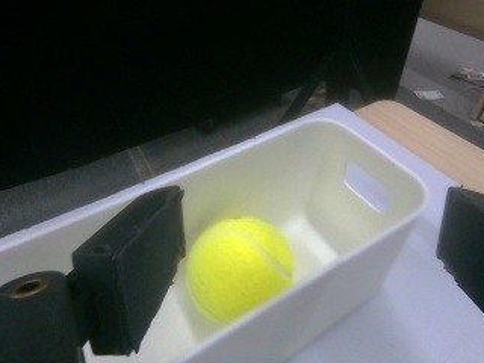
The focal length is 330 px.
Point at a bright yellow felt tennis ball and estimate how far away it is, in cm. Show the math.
Position in the image: (239, 257)
Opposite edges: (189, 292), (283, 236)
Size in the image = √((283 − 189)² + (292 − 236)²) = 109 px
Physical size ≈ 6.6 cm
Depth = focal length × physical size ÷ size in the image = 330 × 6.6 ÷ 109 = 20.0 cm
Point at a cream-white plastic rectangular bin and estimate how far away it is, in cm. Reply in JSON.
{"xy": [310, 177], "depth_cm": 25.5}
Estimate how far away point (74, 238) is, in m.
0.169
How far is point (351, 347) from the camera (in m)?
0.210
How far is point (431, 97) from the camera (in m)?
1.695
